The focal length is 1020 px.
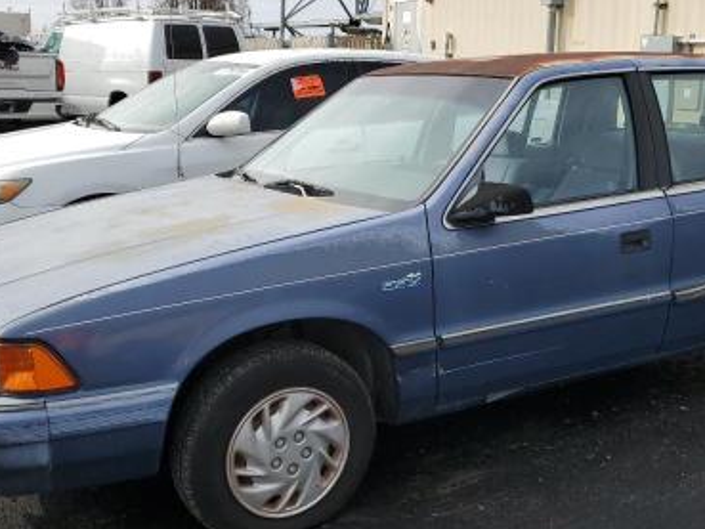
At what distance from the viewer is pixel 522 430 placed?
4.43 m

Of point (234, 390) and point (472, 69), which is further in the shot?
point (472, 69)

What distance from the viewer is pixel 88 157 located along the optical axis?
249 inches

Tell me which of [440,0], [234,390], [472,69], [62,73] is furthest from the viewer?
[440,0]

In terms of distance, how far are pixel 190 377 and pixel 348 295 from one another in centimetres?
59

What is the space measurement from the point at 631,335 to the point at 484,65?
129cm

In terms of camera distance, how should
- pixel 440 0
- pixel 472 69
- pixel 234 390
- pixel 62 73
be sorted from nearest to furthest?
1. pixel 234 390
2. pixel 472 69
3. pixel 62 73
4. pixel 440 0

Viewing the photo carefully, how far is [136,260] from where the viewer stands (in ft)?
11.0

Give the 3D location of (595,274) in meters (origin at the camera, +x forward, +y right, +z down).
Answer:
(3.97, 0.95, 0.04)

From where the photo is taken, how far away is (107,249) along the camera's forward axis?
3536 mm

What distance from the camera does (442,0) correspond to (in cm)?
1682

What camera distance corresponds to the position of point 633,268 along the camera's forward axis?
4064 millimetres

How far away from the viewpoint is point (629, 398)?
15.7 ft

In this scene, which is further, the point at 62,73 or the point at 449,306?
the point at 62,73

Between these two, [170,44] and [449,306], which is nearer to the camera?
[449,306]

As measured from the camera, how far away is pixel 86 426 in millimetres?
3094

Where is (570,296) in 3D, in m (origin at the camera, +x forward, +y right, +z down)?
(3.92, 0.84, 0.13)

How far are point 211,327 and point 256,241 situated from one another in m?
0.36

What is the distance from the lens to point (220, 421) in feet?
10.7

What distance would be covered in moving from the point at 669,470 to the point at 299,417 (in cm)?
157

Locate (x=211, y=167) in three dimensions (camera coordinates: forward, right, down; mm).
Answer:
(6582, -891, -615)

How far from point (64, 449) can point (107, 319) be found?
1.34 ft

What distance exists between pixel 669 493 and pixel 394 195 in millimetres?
1527
